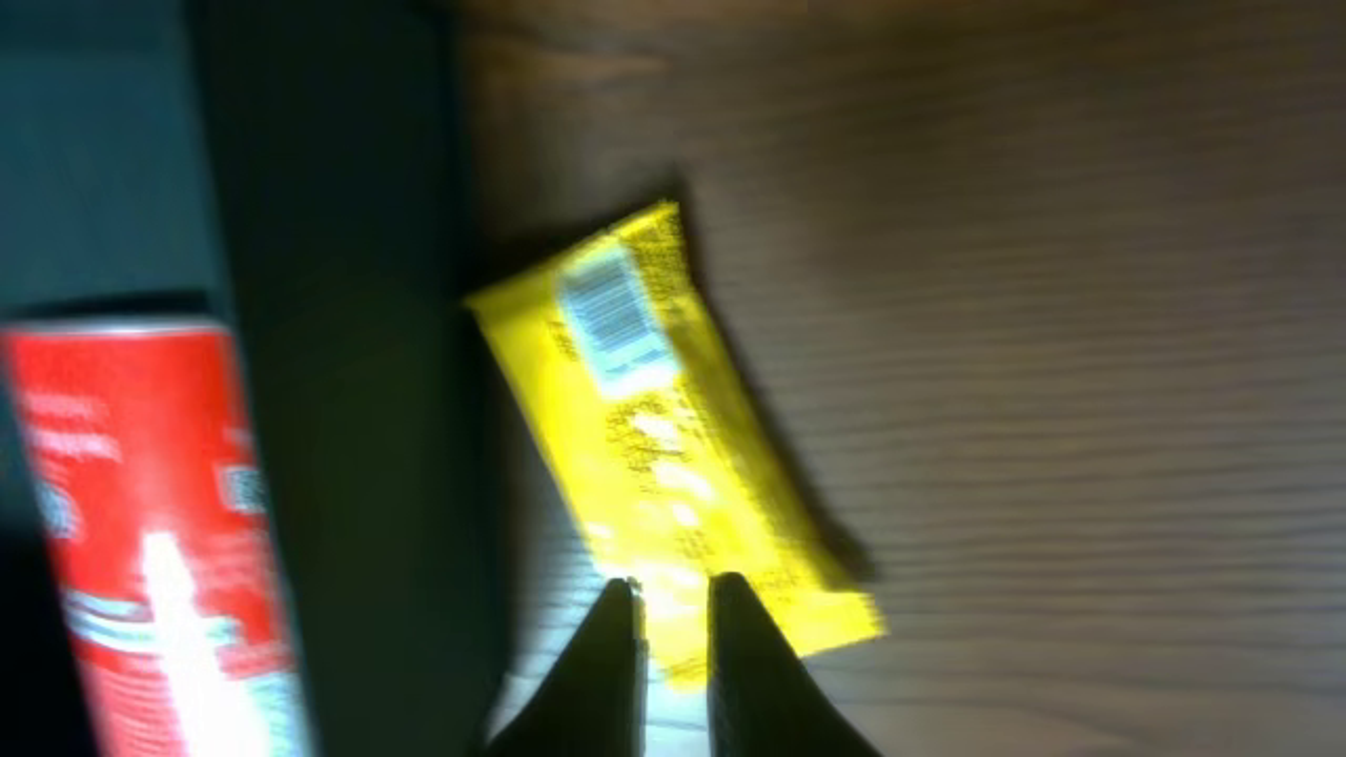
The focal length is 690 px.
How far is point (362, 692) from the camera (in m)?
0.12
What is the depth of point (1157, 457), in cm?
16.0
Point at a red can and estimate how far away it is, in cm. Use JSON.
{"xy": [129, 398], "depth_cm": 11.1}
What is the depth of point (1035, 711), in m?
0.18
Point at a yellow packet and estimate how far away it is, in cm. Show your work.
Pixel: (680, 493)
Opposite edges: (574, 516), (757, 425)
Size in the image = √((757 - 574)² + (516 - 425)²) = 204 px
Physical size ≈ 4.8 cm
Distance from the camera = focal length · physical size / size in the image = 690 · 4.8 / 204 = 16.2 cm
